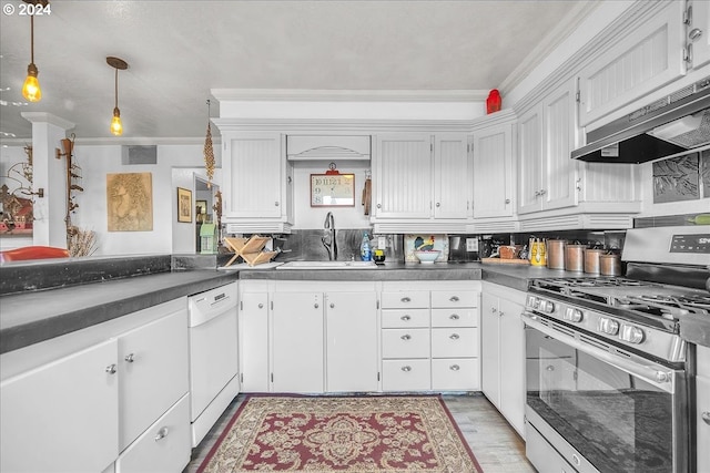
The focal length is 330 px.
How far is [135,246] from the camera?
4.87m

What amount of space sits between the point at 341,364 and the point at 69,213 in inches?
177

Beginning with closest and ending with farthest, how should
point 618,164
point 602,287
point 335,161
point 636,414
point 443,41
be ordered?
point 636,414
point 602,287
point 618,164
point 443,41
point 335,161

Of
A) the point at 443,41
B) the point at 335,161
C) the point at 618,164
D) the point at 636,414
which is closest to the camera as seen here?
the point at 636,414

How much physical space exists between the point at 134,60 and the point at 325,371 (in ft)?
9.15

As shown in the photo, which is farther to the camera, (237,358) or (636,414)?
(237,358)

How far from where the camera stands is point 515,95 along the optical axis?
111 inches

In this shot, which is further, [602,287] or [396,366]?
[396,366]

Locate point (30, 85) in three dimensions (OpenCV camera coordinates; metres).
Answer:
(-1.89, -0.88, 1.92)

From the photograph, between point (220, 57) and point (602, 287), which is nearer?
point (602, 287)

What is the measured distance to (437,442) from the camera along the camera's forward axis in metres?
1.87

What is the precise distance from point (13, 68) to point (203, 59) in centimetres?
171

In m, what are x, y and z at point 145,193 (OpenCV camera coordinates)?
(-3.07, -0.63, 4.84)

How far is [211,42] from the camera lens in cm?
229

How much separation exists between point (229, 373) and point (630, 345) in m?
2.13

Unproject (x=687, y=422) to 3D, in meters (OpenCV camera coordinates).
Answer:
(0.94, 0.53, 0.93)

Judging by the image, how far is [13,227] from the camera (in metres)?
4.54

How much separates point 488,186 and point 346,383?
1.91 metres

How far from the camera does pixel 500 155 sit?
266 centimetres

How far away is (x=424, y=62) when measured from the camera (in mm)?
2521

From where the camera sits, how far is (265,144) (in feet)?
9.23

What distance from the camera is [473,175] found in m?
2.84

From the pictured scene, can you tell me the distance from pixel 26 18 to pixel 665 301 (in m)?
3.69
